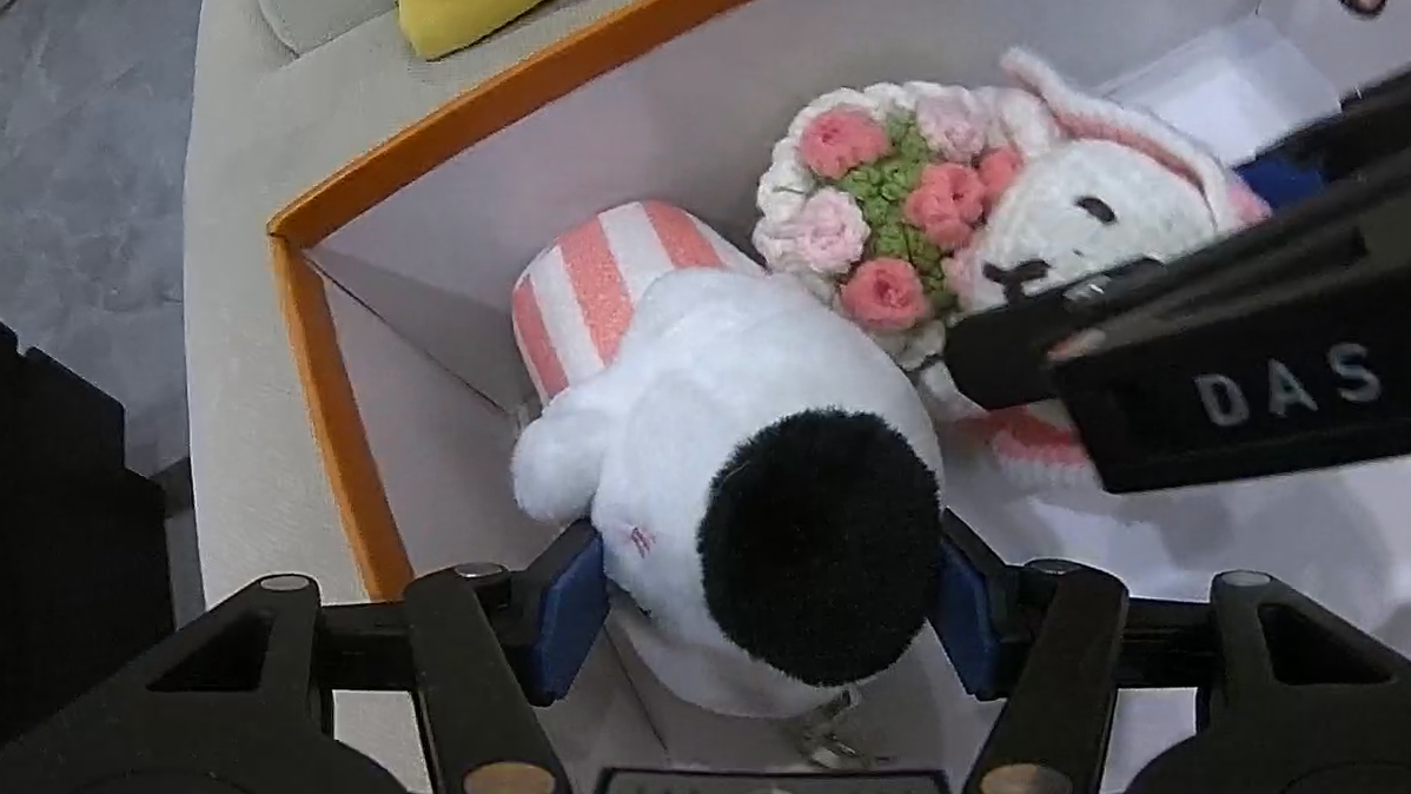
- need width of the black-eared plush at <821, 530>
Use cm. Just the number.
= 3.3
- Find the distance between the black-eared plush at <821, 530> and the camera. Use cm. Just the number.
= 11.8
